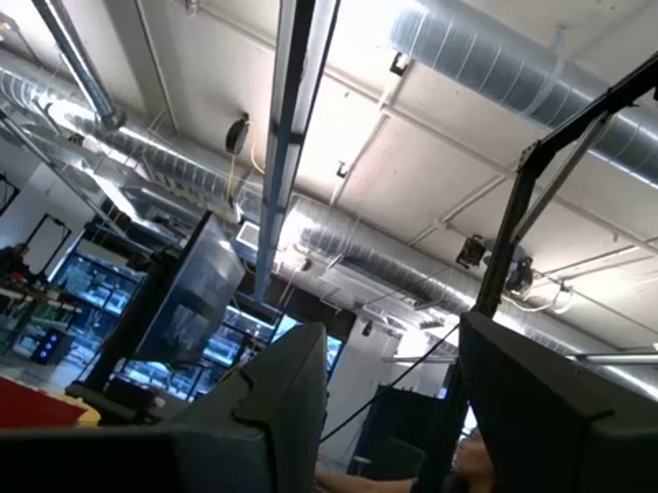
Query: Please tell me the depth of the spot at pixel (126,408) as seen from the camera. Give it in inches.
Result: Its depth is about 41.6 in.
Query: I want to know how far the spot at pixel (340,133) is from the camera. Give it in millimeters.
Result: 3191 mm.
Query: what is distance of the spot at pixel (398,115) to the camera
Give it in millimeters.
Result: 2776 mm from the camera.
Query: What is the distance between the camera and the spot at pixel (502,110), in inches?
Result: Around 95.9 in.
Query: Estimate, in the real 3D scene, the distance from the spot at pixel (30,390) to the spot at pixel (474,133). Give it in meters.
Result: Straight line: 2.618 m.
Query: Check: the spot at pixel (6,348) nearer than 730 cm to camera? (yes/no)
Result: Yes.
